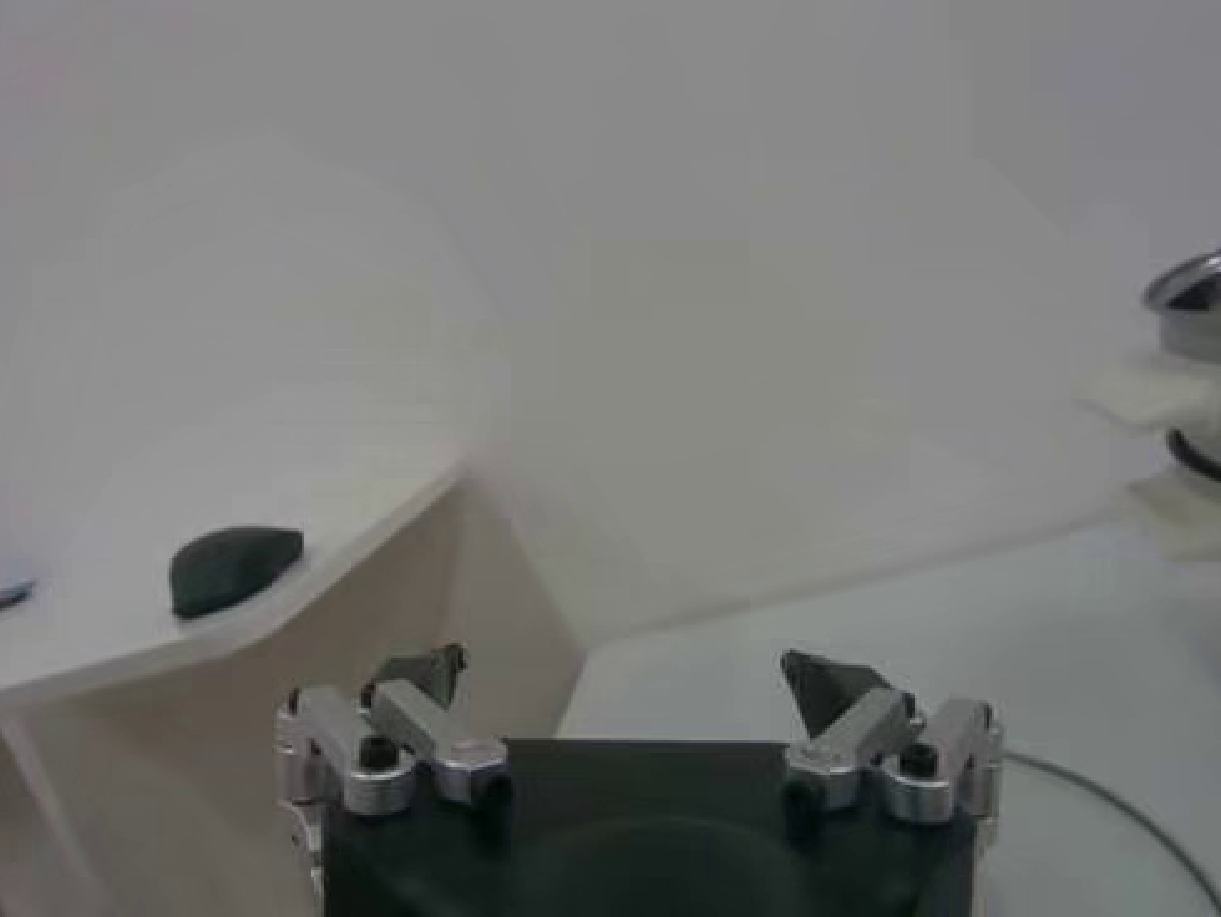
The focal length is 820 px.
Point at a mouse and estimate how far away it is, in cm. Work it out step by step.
Location: (228, 564)
Opposite edges: (169, 589), (301, 536)
Apparent size = sqrt((301 - 169)^2 + (589 - 536)^2) = 142 px
True size ≈ 8.8 cm
Depth = focal length * true size / apparent size = 820 * 8.8 / 142 = 50.8 cm
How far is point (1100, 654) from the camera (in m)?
0.505
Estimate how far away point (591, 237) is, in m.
0.671
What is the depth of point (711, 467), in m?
0.710
